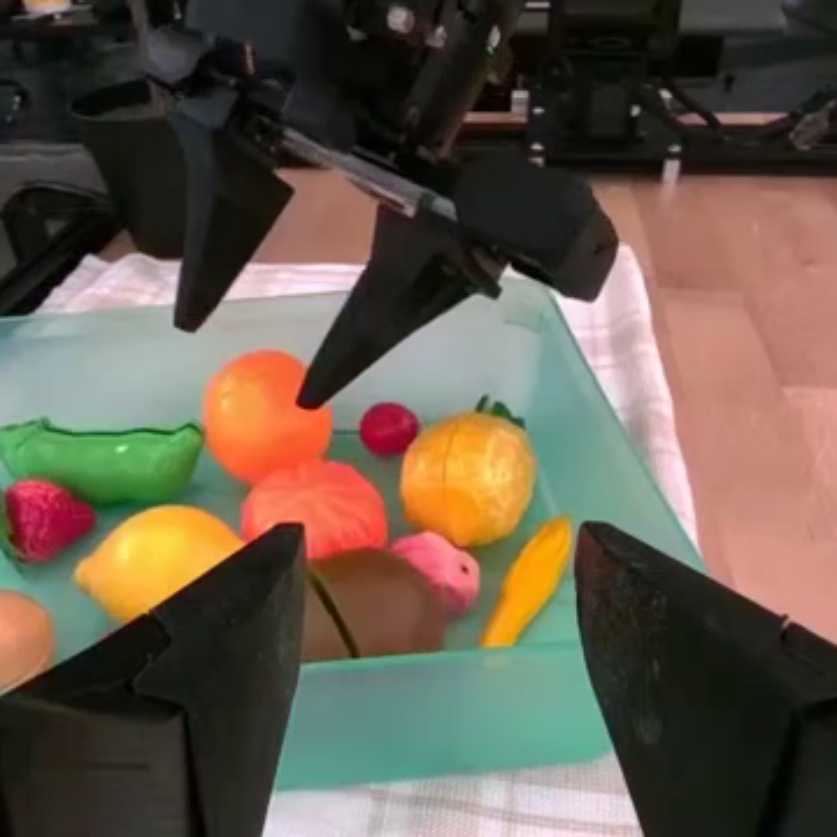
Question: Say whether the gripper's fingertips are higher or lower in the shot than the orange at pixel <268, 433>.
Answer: Lower

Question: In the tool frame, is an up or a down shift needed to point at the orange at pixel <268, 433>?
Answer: Down

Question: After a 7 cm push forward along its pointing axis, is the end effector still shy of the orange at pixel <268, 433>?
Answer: Yes

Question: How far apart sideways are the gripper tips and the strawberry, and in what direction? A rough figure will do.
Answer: Left 14 cm

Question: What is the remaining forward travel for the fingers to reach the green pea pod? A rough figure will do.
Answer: 18 cm

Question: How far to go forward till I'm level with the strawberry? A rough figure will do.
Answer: 15 cm

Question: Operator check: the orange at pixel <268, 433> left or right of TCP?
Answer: Left

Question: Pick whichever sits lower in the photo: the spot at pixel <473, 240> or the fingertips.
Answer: The fingertips

